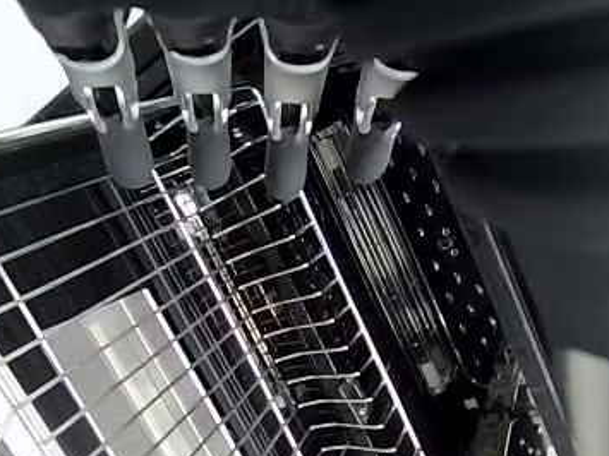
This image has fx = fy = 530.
Need to know how much deeper point (285,50) is than point (398,42). Report lengths in inches. 2.6 inches
Estimate the distance that separates point (561,324) and point (285,50). Report lengths in inches. 3.3 inches
Which is the closer of the two, point (561,324) or point (566,66)? Point (566,66)
How far does point (242,453) lie from the point of view of this shot? Report lengths in inches. 17.1 inches
